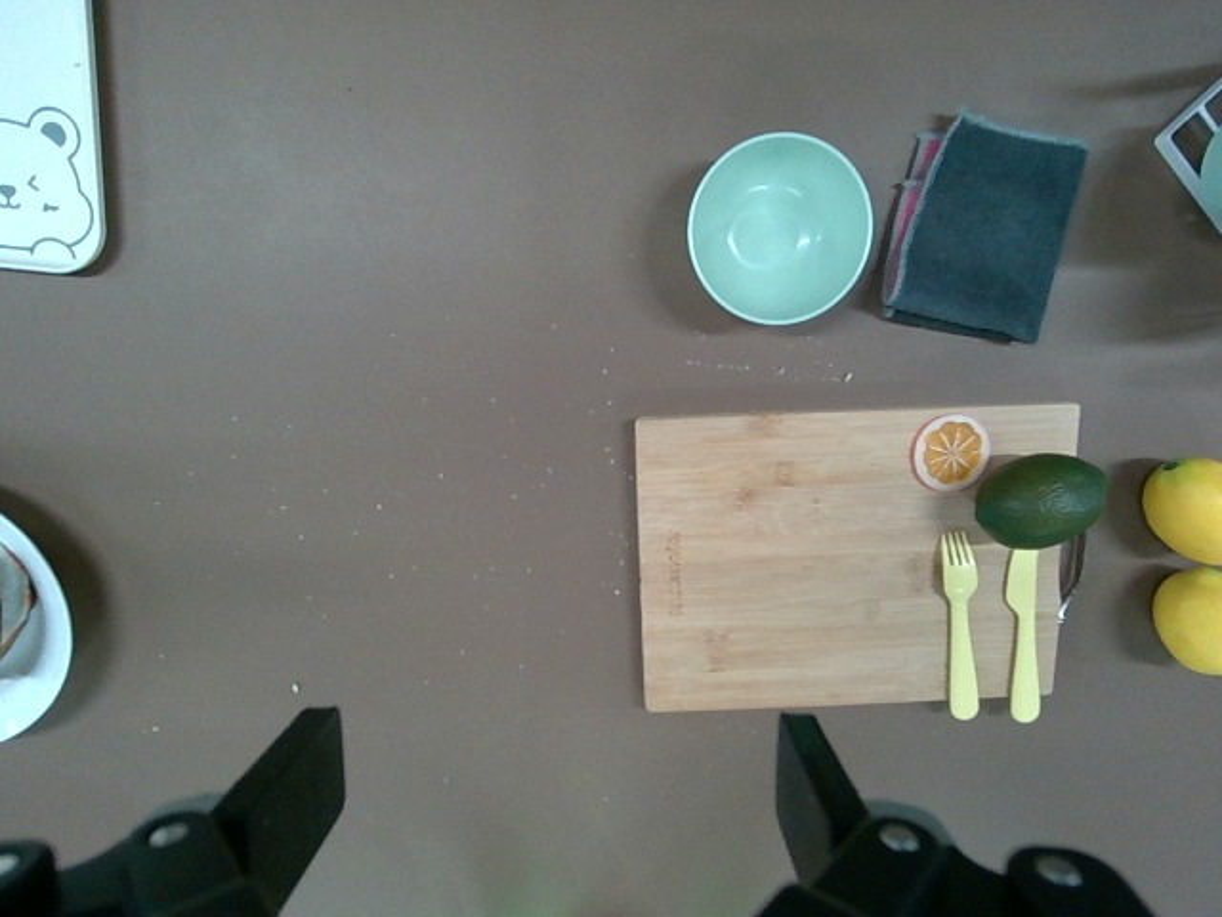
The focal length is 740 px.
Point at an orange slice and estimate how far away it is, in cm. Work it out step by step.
Location: (951, 449)
Opposite edges: (913, 452), (990, 452)
Apparent span = 990 - 913 = 77 px
Real span ~ 5.6 cm
Depth = focal length * real span / apparent span = 740 * 5.6 / 77 = 53.8 cm
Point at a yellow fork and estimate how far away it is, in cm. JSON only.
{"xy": [961, 581], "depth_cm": 55.2}
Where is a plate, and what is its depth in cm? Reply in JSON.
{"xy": [35, 663], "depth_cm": 57.0}
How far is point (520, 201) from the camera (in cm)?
52.1
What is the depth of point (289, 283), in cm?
53.3
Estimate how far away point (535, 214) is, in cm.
52.3
